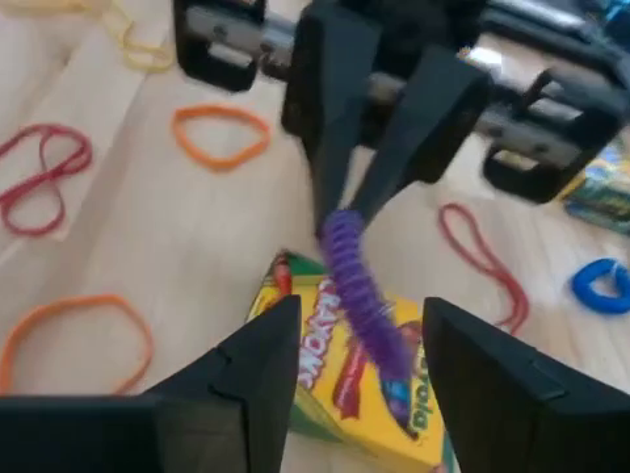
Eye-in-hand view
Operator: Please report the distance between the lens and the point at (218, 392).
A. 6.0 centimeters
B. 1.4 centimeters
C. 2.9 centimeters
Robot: A.
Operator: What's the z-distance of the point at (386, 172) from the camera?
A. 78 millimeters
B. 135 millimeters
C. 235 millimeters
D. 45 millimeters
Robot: B.
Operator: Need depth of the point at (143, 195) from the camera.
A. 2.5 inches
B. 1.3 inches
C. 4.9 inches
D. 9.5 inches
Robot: D.
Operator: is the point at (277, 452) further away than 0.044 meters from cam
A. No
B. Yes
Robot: B.
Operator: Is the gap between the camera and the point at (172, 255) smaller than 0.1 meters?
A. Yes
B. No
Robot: B.
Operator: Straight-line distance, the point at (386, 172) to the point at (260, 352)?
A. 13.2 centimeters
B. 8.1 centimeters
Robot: B.
